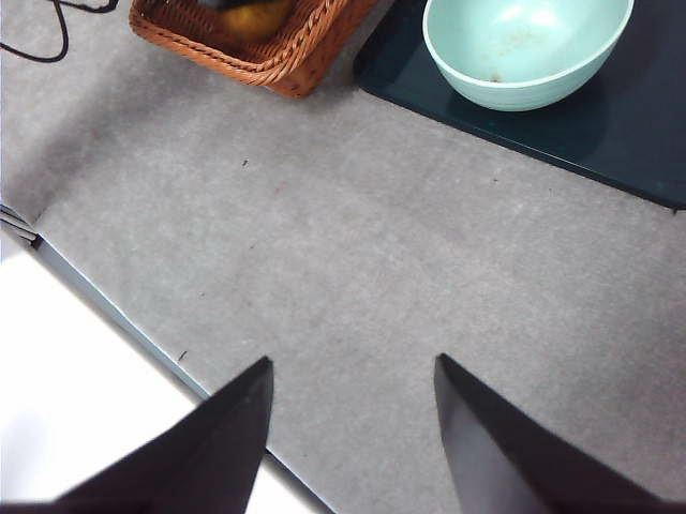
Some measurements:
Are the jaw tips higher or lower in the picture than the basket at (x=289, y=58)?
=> In the picture, the jaw tips appear lower than the basket at (x=289, y=58).
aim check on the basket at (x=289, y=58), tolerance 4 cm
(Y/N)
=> N
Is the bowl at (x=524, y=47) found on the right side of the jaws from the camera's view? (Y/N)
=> Y
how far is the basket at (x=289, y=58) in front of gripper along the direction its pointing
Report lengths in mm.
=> 257 mm or so.
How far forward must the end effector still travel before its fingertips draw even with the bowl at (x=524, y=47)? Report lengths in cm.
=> The bowl at (x=524, y=47): 27.0 cm.
